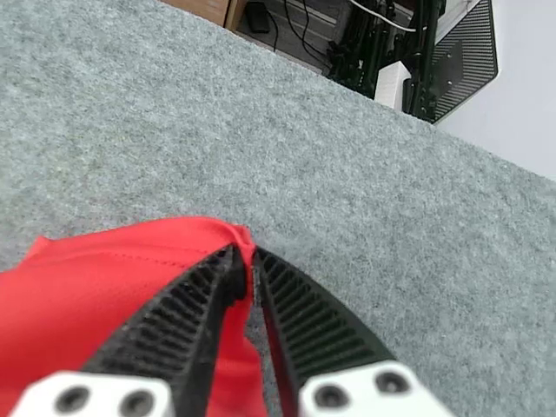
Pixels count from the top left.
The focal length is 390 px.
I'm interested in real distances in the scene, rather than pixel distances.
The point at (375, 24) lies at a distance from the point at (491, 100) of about 449 mm.
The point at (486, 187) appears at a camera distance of 249 mm.
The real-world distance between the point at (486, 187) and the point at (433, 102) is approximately 723 mm.
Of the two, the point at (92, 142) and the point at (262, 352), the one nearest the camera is the point at (262, 352).
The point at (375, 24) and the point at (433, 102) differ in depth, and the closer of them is the point at (433, 102).
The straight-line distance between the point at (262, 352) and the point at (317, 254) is 57 mm.
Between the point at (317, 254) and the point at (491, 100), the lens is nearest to the point at (317, 254).
